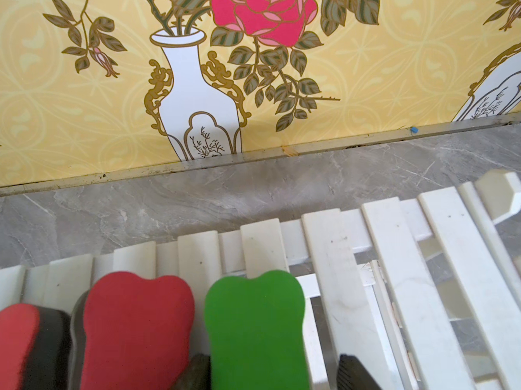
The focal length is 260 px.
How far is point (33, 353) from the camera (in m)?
0.093
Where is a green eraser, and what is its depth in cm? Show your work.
Position in the image: (254, 319)
Edges: (211, 371), (307, 365)
Size in pixels = √((307 - 211)² + (371 - 365)²) = 96 px
Real size ≈ 3.3 cm
Depth = focal length · real size / size in pixels = 260 · 3.3 / 96 = 8.9 cm
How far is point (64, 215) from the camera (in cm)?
45.3
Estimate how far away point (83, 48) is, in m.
0.315
